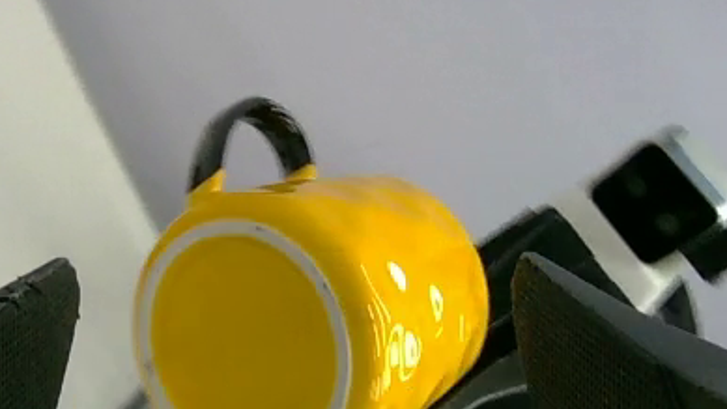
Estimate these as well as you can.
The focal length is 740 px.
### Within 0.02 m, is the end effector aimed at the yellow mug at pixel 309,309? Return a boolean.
false

